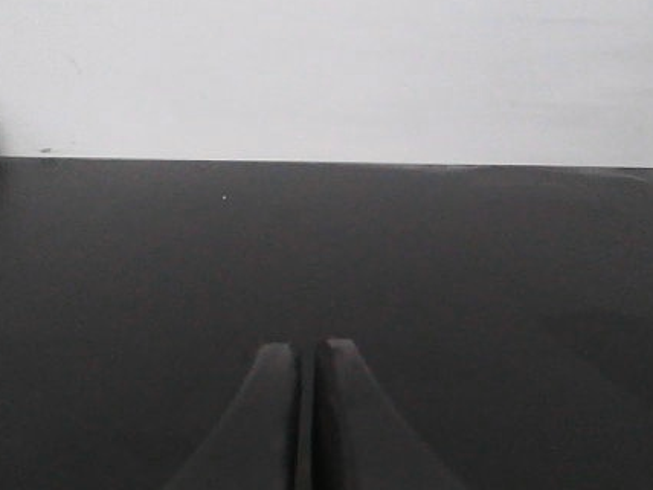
For this image, determine the depth of the surface at column 246, row 11. Give it in metres.
Answer:
0.801 m.
Estimate, in the real 3D scene, the distance from the surface at column 122, row 12 to the surface at column 485, row 196. Give it in metres.
Answer:
0.437 m.
Need the closer of the surface at column 327, row 154 and the surface at column 218, row 304 to the camera.
Answer:
The surface at column 218, row 304.
Tell me how far into the scene the surface at column 383, row 173 sits, measured from the camera. Give it in metres.
Answer:
0.838 m.
